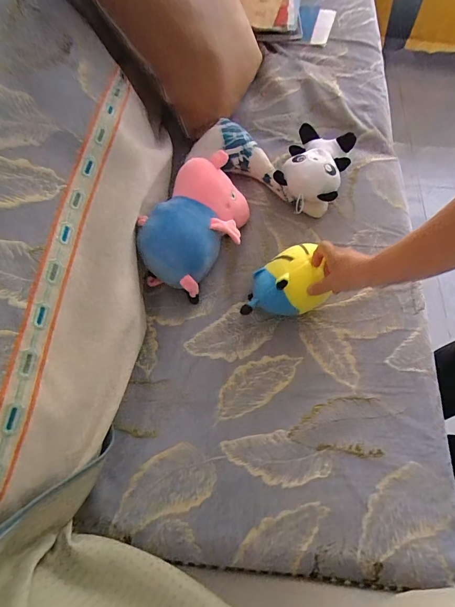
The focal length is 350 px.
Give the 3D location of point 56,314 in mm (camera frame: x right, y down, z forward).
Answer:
(-226, 15, 459)

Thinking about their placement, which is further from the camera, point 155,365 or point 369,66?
point 369,66

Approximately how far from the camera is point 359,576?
49.3 cm

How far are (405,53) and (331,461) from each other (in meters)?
1.757

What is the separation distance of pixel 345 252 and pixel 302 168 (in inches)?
9.87

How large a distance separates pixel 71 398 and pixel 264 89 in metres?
0.822

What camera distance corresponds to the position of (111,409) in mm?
504

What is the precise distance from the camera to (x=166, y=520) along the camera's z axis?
20.41 inches

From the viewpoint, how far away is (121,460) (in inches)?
21.61

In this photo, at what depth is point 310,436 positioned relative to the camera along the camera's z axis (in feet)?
1.819

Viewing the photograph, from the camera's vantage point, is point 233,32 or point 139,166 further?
point 233,32

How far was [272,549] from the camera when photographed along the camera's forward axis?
0.495 meters

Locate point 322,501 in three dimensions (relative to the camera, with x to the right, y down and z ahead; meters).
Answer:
(0.143, 0.298, 0.523)

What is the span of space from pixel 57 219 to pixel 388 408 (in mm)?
590

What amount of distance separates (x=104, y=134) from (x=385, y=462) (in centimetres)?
68.4

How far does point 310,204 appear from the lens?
2.408 feet

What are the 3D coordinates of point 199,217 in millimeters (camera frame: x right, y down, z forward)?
(-49, -151, 608)

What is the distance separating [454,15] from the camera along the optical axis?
1324 millimetres

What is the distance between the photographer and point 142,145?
2.096 ft

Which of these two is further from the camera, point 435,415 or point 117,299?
point 435,415

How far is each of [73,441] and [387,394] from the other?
487mm

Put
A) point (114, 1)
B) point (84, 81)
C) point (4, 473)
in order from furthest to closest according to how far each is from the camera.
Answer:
point (114, 1) → point (84, 81) → point (4, 473)

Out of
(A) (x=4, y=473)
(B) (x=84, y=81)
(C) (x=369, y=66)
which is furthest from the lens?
(C) (x=369, y=66)
